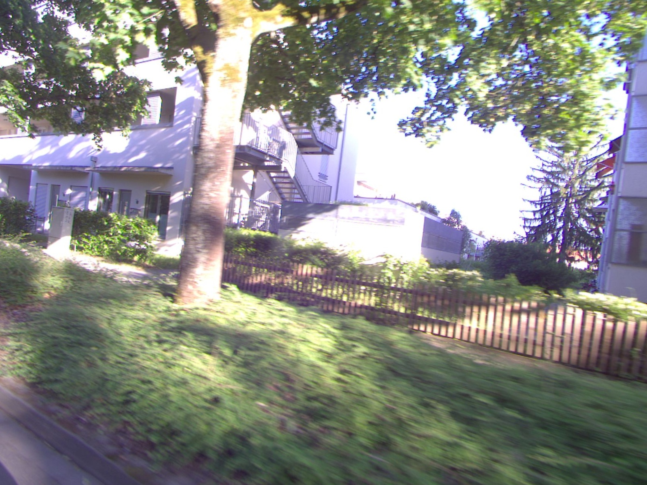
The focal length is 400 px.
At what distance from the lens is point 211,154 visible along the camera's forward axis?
4.38 meters

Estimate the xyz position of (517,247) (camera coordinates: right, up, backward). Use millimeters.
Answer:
(11663, -271, -23842)

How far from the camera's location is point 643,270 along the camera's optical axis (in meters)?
12.0

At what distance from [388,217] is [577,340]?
6.33 meters

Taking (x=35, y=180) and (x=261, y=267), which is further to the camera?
(x=35, y=180)

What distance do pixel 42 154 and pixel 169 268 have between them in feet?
53.8

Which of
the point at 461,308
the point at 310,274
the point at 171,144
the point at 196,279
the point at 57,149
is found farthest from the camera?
the point at 57,149

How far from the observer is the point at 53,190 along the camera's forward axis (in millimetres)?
22205

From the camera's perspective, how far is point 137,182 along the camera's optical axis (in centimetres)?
1790

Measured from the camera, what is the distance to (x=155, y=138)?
17412 millimetres

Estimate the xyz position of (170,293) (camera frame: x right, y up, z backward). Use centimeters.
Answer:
(-178, -57, -465)

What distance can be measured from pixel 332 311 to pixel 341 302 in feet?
1.55

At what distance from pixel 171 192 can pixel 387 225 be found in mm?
9701

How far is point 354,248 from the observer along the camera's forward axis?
38.9ft

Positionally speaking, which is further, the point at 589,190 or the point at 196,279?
the point at 589,190

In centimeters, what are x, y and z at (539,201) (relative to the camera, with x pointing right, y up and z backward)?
(2845, 512, -5228)

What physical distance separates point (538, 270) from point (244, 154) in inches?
690

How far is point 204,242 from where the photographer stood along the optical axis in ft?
14.3

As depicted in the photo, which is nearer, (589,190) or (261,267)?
(261,267)

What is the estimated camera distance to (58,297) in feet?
19.8

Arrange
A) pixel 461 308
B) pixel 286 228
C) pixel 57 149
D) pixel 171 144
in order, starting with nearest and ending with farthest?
pixel 461 308 → pixel 286 228 → pixel 171 144 → pixel 57 149

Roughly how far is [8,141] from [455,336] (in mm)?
29917

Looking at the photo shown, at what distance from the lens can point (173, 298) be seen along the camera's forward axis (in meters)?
4.74
